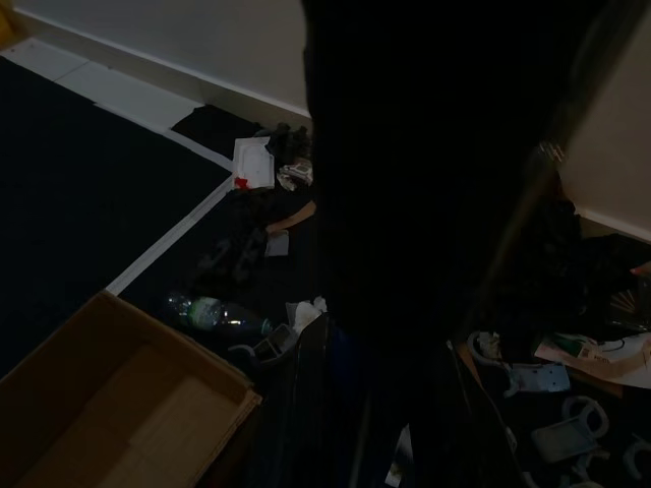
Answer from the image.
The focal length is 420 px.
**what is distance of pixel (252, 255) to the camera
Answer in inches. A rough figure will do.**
32

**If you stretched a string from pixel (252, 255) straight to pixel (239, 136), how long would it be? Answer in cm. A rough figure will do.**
42

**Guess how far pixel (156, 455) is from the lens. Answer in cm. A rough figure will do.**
60

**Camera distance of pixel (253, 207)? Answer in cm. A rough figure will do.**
88

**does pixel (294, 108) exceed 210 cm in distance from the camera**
no

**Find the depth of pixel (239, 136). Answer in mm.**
1088

